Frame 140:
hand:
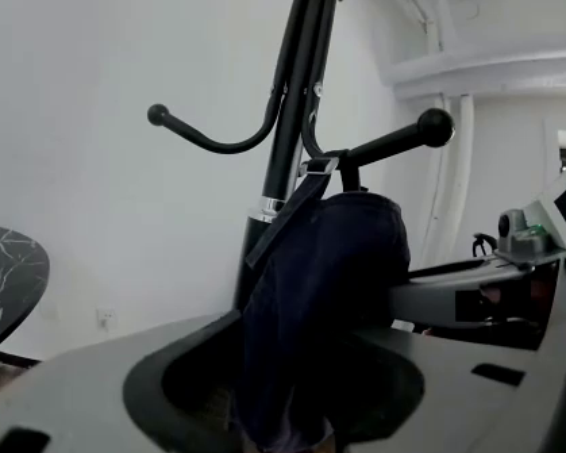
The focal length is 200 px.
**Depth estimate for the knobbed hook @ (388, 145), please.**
About 4.3 inches.

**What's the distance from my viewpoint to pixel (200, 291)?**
Looks like 32.7 inches.

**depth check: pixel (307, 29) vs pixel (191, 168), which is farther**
Pixel (191, 168), it's more distant.

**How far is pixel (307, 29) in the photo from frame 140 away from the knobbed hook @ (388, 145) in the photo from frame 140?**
About 6.5 inches.

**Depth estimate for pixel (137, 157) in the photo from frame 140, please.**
Its depth is about 23.2 inches.

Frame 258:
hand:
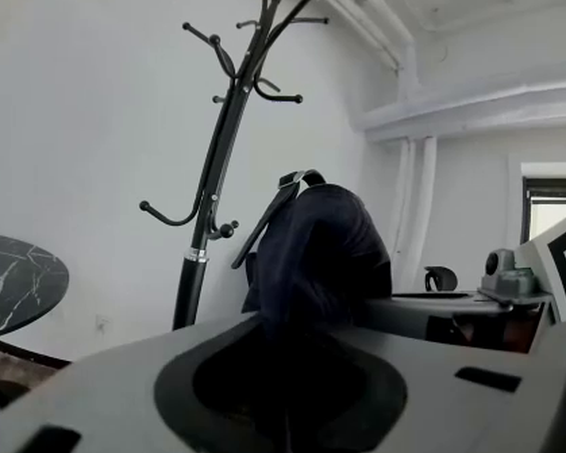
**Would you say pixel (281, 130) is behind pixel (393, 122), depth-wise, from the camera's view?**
No.

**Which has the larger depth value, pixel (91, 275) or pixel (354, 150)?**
Pixel (354, 150), I'd say.

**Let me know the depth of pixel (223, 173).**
15.5 inches or so.

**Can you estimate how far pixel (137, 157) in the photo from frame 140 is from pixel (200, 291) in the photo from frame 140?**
It's about 23.4 inches.

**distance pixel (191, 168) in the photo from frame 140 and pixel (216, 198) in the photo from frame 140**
About 6.0 inches, straight-line.

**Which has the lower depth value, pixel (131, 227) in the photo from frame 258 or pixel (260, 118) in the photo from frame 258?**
pixel (131, 227) in the photo from frame 258

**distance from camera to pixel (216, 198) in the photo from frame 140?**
The camera is 30.7 inches from pixel (216, 198) in the photo from frame 140.

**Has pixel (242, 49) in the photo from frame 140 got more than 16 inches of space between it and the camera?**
Yes.

